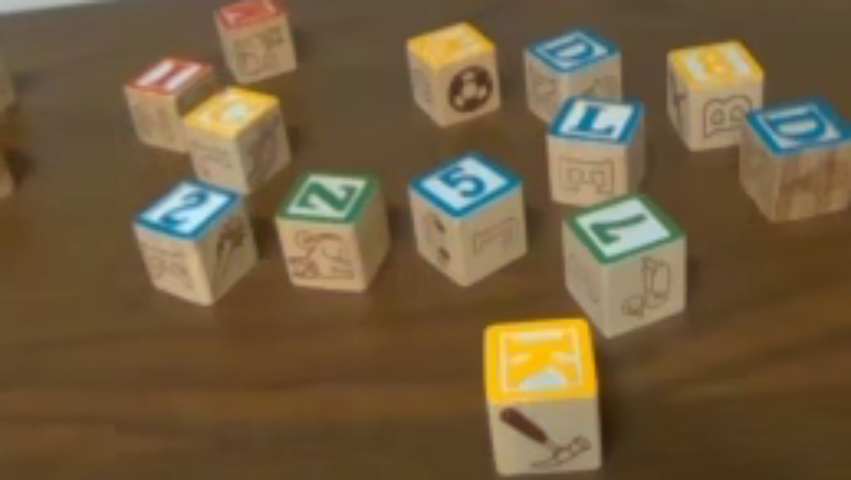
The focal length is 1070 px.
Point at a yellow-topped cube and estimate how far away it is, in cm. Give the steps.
Pixel: (537, 353)
Endpoints: (537, 324), (547, 471)
Size in the image = sqrt((547 - 537)^2 + (471 - 324)^2) = 147 px
Real size: about 4.0 cm
Distance = focal length * real size / size in the image = 1070 * 4.0 / 147 = 29.1 cm
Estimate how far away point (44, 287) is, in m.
0.403
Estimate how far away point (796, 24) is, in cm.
49.9
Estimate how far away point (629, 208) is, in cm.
34.8
